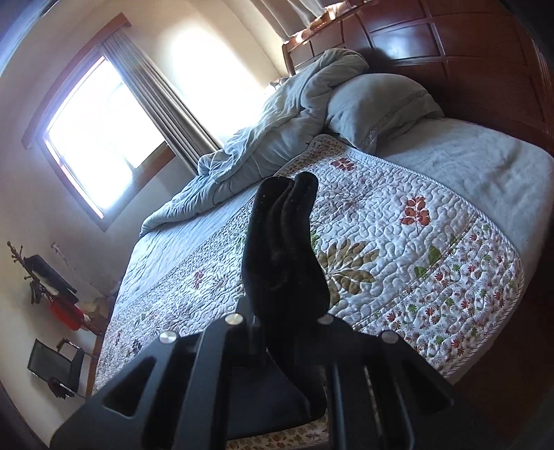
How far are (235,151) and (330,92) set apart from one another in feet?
1.756

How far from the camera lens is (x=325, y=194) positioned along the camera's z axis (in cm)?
60.6

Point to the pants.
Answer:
(283, 243)

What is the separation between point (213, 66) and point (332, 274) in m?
2.275

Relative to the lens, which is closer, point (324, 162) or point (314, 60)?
point (324, 162)

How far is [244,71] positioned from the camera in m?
1.771

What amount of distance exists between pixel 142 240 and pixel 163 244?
56.1 centimetres

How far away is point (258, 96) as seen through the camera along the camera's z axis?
75.06 inches

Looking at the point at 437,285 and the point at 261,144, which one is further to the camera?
the point at 261,144

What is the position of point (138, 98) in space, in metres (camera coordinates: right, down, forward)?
(-1.353, -1.254, 1.452)

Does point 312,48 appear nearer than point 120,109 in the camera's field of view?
Yes

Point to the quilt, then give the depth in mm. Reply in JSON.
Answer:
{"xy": [398, 225], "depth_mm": 390}

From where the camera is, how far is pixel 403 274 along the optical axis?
0.324 m

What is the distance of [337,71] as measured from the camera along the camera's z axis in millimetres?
708

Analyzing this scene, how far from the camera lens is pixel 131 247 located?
2.188 metres

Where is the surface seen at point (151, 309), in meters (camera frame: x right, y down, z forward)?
(-0.543, 0.354, 0.752)

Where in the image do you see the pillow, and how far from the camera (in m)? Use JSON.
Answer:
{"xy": [381, 104], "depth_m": 0.550}

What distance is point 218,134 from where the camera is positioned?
75.91 inches

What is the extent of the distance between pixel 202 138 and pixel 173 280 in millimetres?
1496

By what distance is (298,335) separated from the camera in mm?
76
